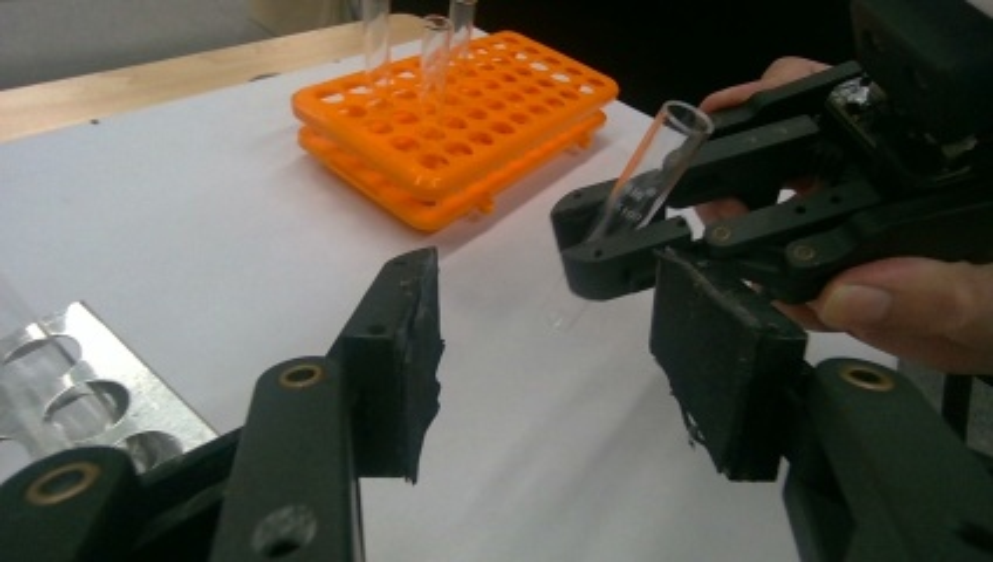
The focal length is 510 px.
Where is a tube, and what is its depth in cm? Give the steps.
Location: (680, 129)
Opposite edges: (608, 236), (694, 107)
Size in the image = √((694 − 608)² + (236 − 107)²) = 155 px
Actual size ≈ 4.3 cm
Depth = focal length × actual size / size in the image = 510 × 4.3 / 155 = 14.1 cm
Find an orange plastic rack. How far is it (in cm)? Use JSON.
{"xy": [429, 160], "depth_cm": 30.0}
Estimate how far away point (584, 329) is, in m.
0.291
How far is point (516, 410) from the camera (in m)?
0.246
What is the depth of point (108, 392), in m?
0.139
